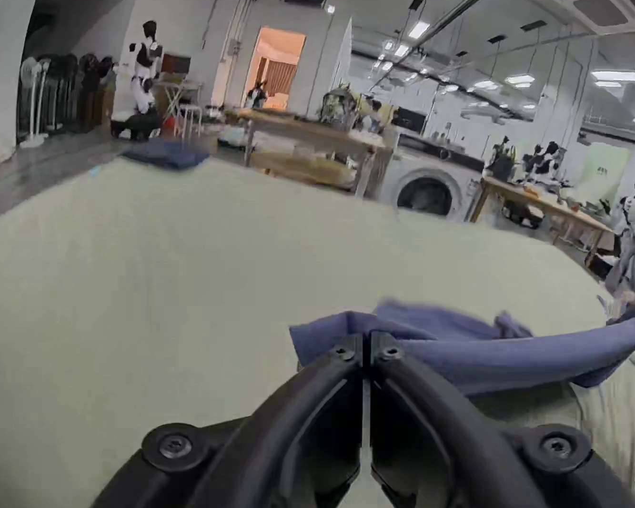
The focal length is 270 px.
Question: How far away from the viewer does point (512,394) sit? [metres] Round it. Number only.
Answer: 0.3

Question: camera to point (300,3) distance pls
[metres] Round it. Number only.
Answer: 4.3

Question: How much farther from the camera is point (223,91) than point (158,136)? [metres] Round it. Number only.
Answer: 2.1

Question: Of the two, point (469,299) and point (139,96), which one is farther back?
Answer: point (139,96)

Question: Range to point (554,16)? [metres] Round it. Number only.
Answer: 3.0

